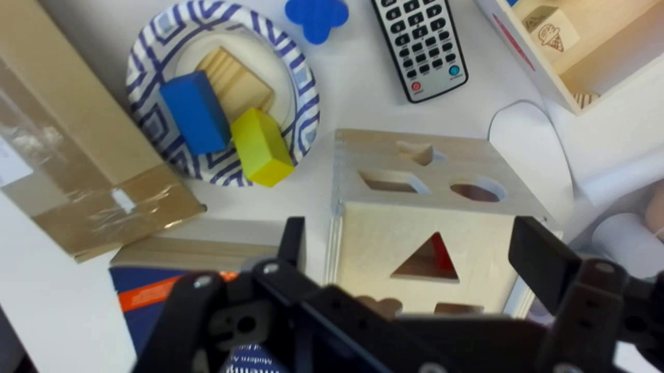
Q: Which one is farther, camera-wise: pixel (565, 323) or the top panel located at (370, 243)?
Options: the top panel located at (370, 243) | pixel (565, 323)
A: the top panel located at (370, 243)
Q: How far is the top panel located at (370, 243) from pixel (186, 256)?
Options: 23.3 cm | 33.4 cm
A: 23.3 cm
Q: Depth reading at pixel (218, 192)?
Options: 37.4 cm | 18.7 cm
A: 37.4 cm
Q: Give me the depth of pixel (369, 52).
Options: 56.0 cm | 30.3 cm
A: 30.3 cm
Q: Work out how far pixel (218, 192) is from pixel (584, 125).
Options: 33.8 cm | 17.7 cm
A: 33.8 cm
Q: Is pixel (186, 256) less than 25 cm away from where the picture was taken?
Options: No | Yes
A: No
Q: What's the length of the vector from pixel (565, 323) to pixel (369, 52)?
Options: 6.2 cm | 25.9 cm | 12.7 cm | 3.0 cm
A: 25.9 cm
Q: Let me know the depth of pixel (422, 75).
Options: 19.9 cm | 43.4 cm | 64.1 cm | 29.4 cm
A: 29.4 cm
